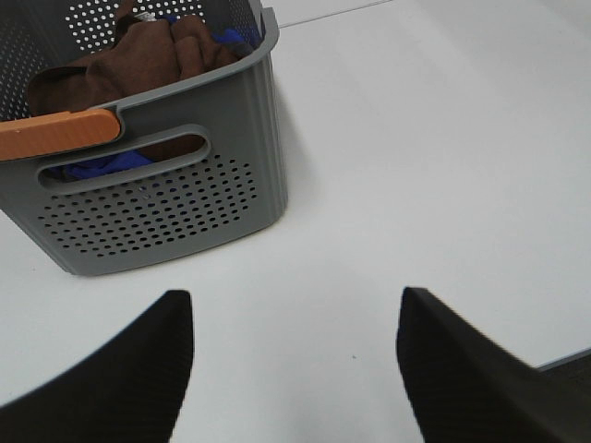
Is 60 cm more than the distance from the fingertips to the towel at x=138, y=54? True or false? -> true
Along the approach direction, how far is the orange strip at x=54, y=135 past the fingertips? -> roughly 183 mm
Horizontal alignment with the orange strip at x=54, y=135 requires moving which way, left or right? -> left
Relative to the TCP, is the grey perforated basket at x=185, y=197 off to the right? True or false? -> false
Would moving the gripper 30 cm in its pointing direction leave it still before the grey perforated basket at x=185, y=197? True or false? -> false
